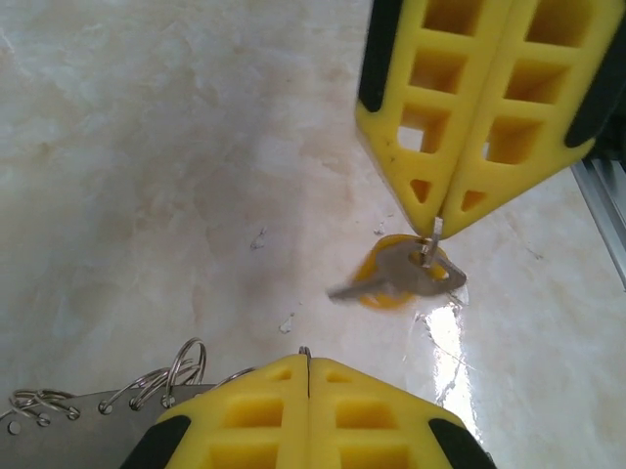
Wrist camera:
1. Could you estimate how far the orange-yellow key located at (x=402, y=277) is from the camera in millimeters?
Depth: 214 mm.
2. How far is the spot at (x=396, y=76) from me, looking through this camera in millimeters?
About 80 mm from the camera.
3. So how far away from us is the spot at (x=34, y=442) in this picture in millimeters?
109 mm or so.
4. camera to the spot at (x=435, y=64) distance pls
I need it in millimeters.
It's about 81 mm away.
